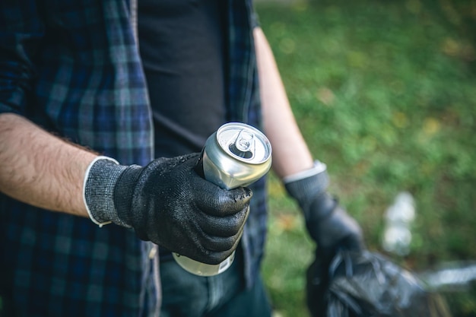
[INFO] the black work glove at [168, 205] width, estimated: 9.1 centimetres.
[INFO] line length the can lid at [244, 143] to the aluminum can at [230, 172]: 3.5 centimetres.
[INFO] the aluminum can at [230, 172] span across: 5.6 centimetres.
[INFO] the can lid at [244, 143] overall length: 5.4 centimetres.
[INFO] distance between the black work glove at [168, 205] and the gray knit glove cuff at [102, 191]: 8.3 centimetres.
[INFO] the aluminum can at [230, 172] depth: 61.6 centimetres.
